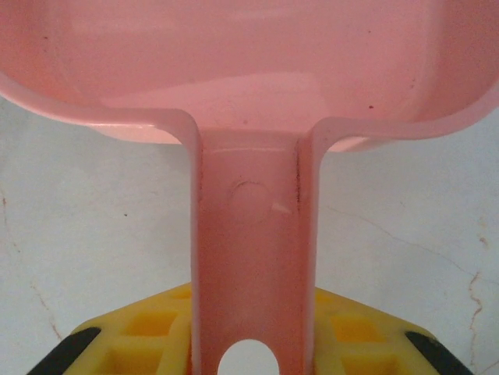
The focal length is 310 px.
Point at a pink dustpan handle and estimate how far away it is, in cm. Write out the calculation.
Pixel: (255, 187)
Endpoints: (253, 338), (256, 131)
Span in pixels = √((256 − 253)² + (338 − 131)²) = 207 px
True span ≈ 4.5 cm
Depth = focal length × true span / span in pixels = 310 × 4.5 / 207 = 6.7 cm
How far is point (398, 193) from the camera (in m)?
0.18
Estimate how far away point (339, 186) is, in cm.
17.5
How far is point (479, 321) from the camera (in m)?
0.18
